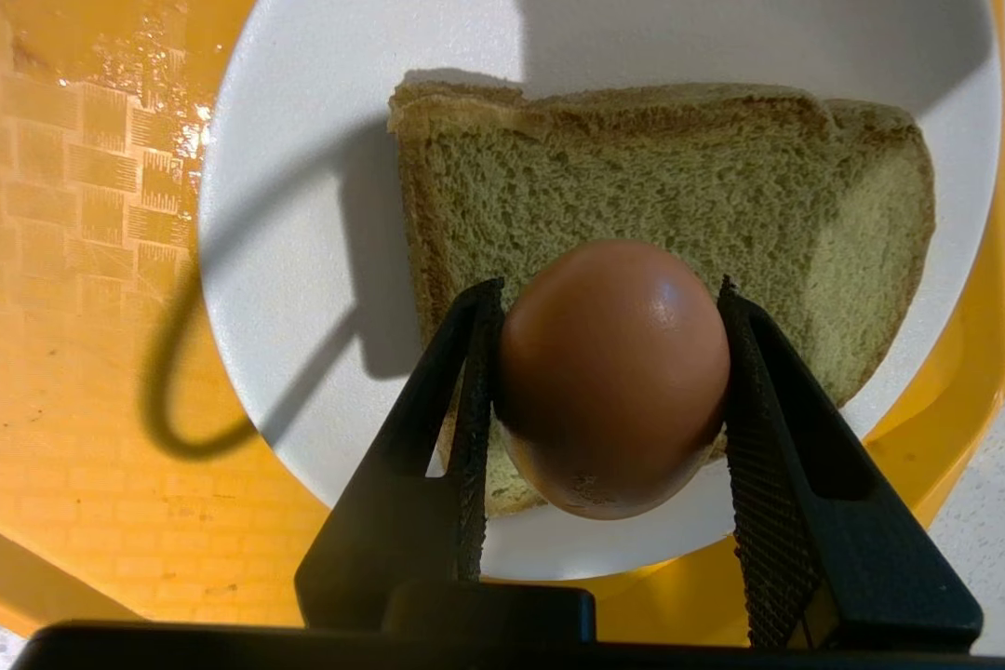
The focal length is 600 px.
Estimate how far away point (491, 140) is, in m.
0.12
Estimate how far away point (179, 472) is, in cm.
16.1
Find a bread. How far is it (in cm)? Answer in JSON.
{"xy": [769, 180], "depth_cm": 14.0}
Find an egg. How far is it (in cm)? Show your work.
Location: (611, 342)
Edges: (499, 372), (725, 387)
Apparent size = √((725 − 499)² + (387 − 372)²) = 226 px
Real size ≈ 3.7 cm
Depth = focal length × real size ÷ apparent size = 600 × 3.7 ÷ 226 = 9.8 cm
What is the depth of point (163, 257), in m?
0.14
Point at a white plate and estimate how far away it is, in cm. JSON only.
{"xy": [301, 220], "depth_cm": 12.5}
